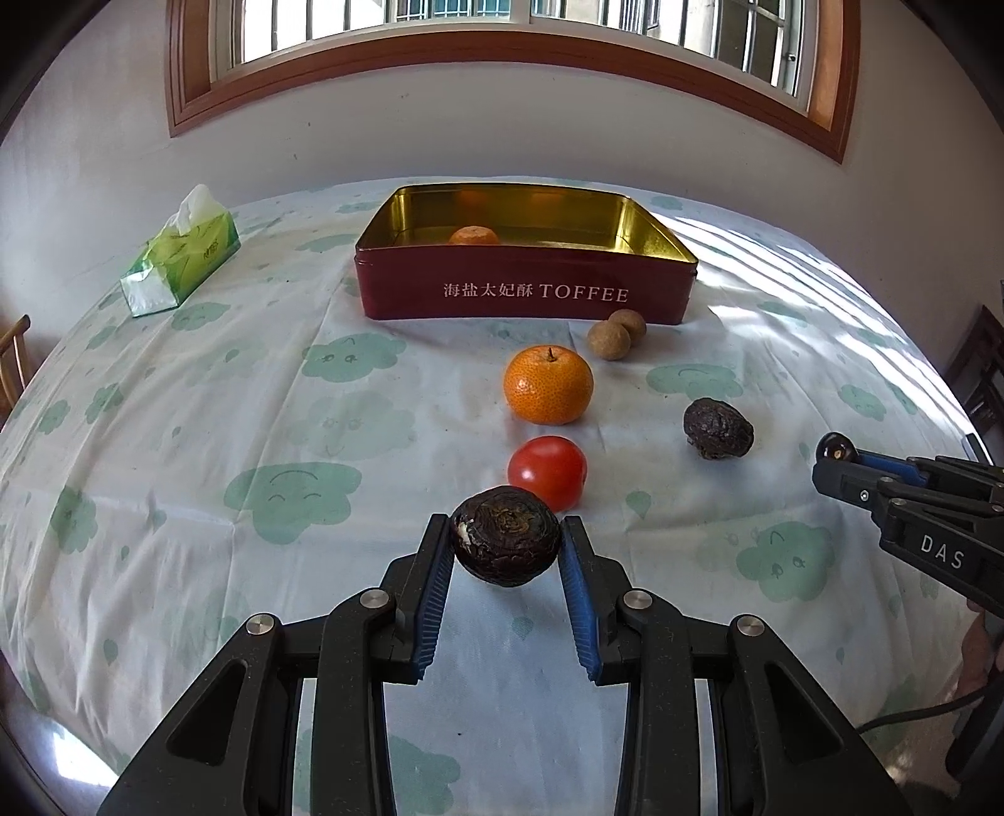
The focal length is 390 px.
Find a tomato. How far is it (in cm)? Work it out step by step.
Pixel: (548, 471)
Edge pixels: (518, 448), (583, 490)
Apparent size = sqrt((583 - 518)**2 + (490 - 448)**2) = 77 px
Actual size ~ 3.0 cm
Depth = focal length * actual size / apparent size = 390 * 3.0 / 77 = 15.2 cm
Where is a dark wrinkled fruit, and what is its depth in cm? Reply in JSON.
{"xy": [506, 545], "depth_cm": 10.3}
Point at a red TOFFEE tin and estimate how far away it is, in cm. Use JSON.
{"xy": [534, 295], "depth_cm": 24.1}
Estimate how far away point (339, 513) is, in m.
0.151
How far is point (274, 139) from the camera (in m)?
0.512
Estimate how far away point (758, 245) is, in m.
0.454
